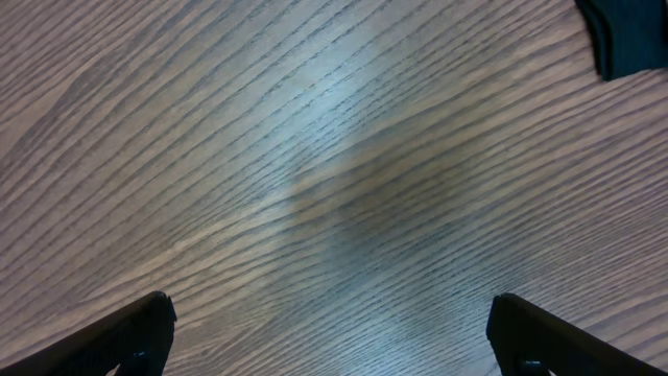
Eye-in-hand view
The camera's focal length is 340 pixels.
Is it a move to the right to line the TCP up with the fabric at (x=627, y=27)? (yes/no)

Yes.

For alignment with the fabric at (x=627, y=27), how much vertical motion in the tool frame does the gripper need? [metres] Round it.

Up: 0.07 metres.

Checking: how far is the fabric at (x=627, y=27) from my camera right now? [metres] Round it.

About 0.17 metres.

